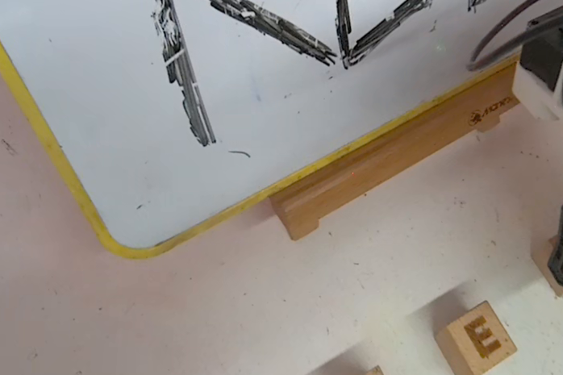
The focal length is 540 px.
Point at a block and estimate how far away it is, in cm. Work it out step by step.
Position in the image: (476, 343)
Edge pixels: (447, 361), (503, 326)
Apparent size = sqrt((503 - 447)^2 + (361 - 326)^2) = 66 px
Physical size: about 3.8 cm
Depth = focal length * physical size / apparent size = 540 * 3.8 / 66 = 31.1 cm
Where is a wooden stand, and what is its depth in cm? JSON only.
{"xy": [476, 107], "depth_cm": 34.9}
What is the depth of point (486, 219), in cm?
37.1
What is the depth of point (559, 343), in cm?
33.5
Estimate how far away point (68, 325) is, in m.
0.32
